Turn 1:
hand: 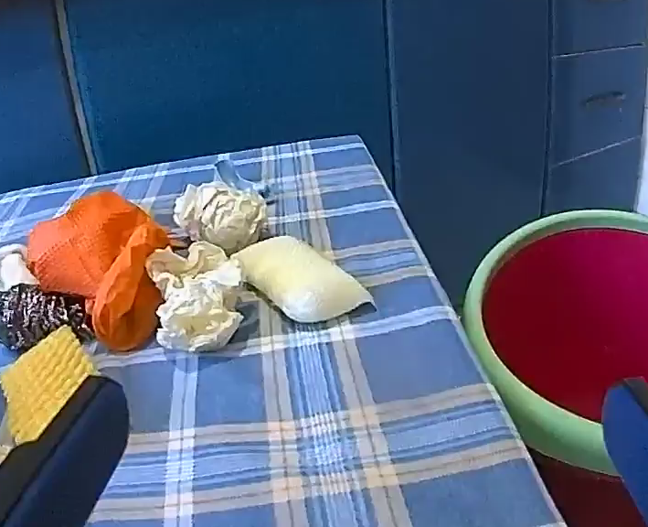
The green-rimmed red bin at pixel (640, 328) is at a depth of 42 cm.
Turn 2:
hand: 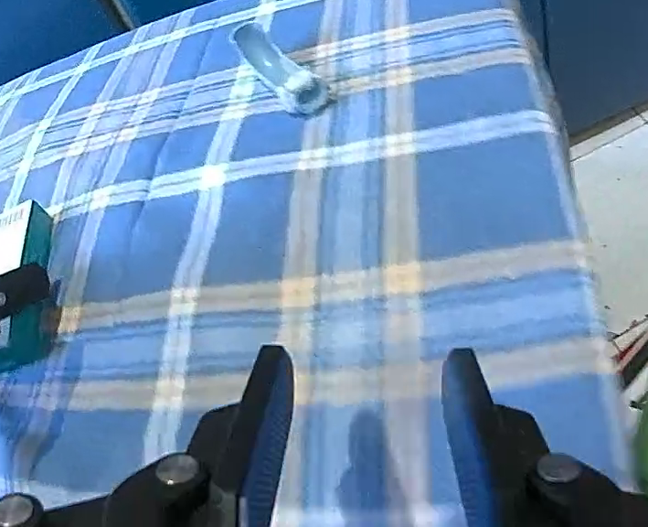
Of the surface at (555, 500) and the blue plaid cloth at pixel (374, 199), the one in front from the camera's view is the surface at (555, 500).
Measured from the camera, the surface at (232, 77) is 30 cm away.
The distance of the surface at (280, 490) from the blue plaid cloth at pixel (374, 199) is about 12 cm.
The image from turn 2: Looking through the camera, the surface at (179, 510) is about 7 cm away.
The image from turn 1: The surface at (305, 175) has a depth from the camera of 52 cm.
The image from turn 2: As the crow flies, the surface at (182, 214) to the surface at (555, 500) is 21 cm.
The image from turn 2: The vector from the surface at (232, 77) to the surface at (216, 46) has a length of 4 cm.
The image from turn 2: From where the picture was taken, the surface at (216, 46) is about 33 cm away.
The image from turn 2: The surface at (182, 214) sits 25 cm from the camera.
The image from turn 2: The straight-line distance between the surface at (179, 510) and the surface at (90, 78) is 37 cm.
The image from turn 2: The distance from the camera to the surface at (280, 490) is 17 cm.
